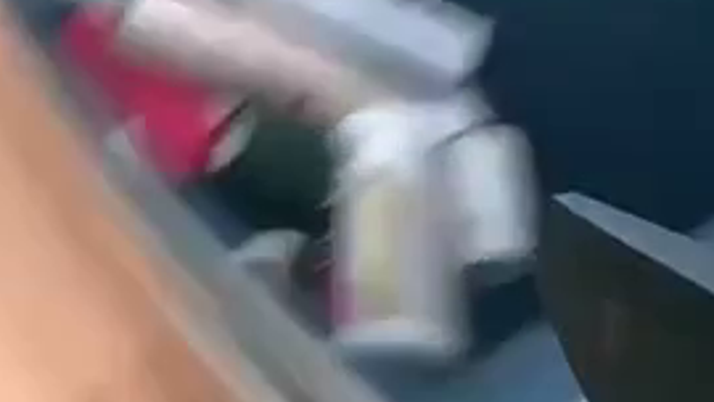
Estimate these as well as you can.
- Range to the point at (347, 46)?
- 459 mm
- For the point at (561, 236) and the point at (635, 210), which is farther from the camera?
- the point at (635, 210)
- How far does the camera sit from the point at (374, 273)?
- 409 mm
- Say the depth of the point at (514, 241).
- 463 mm
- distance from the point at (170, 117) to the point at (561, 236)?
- 356 mm
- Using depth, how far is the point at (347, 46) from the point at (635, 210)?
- 163 mm
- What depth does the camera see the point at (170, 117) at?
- 442 mm
